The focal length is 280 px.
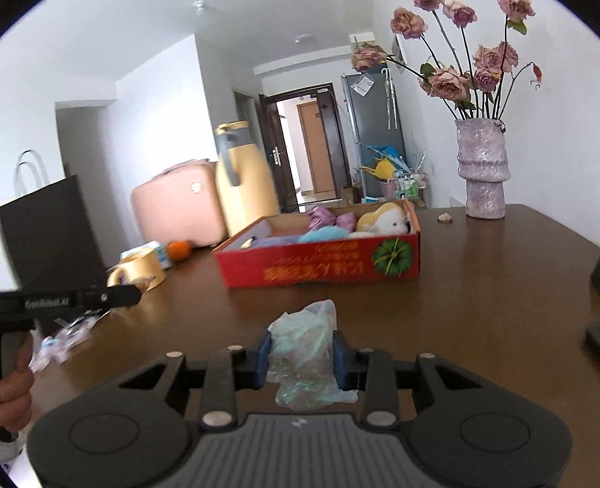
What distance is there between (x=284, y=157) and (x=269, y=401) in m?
4.66

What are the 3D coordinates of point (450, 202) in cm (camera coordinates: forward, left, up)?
(141.6, -86.3, 39.4)

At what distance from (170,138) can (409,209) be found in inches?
121.83

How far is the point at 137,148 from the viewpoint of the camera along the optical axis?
2.77 metres

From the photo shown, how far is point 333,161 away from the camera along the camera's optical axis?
14.754 ft

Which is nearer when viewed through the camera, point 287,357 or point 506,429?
point 506,429

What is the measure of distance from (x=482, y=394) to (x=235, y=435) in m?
0.06

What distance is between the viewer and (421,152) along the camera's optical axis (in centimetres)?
197.5

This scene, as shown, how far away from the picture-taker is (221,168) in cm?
60.5

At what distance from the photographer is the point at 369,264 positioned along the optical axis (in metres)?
0.38

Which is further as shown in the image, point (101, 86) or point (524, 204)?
point (101, 86)

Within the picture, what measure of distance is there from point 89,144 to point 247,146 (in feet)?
13.02

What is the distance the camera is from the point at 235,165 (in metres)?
0.58

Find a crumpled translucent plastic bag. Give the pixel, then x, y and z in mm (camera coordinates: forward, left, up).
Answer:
(304, 345), at (124, -1, -34)

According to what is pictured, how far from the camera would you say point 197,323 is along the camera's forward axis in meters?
0.38

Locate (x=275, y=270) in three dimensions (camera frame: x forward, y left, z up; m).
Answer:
(0.426, 0.039, 0.001)

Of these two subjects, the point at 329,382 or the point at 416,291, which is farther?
the point at 416,291

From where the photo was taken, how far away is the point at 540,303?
247 mm
